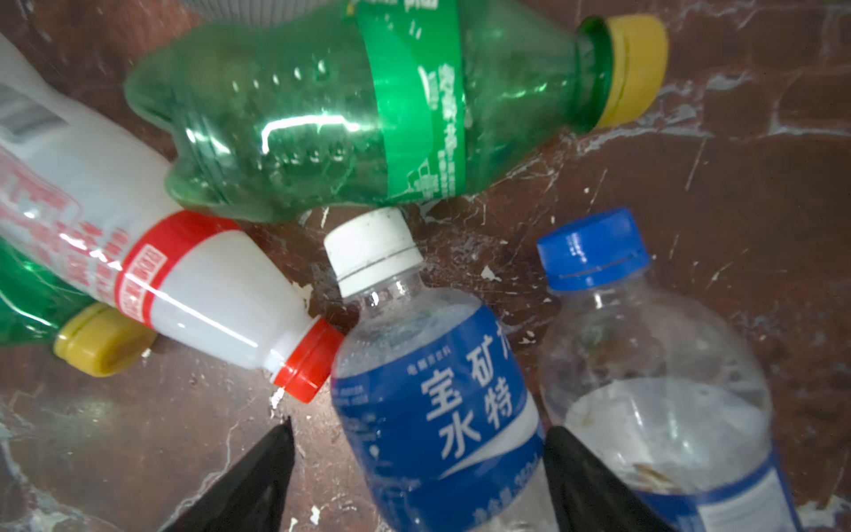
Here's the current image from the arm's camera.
For someone standing across from the camera and looking straight back at it, is the blue cap located at (x=595, y=250) to the right or left of the green bottle located at (x=382, y=102)? Answer: left
If a cloth were dragged sideways across the view toward the right, which would be the final one it met, the green bottle located at (x=382, y=102) or the blue cap located at (x=595, y=250)? Answer: the blue cap
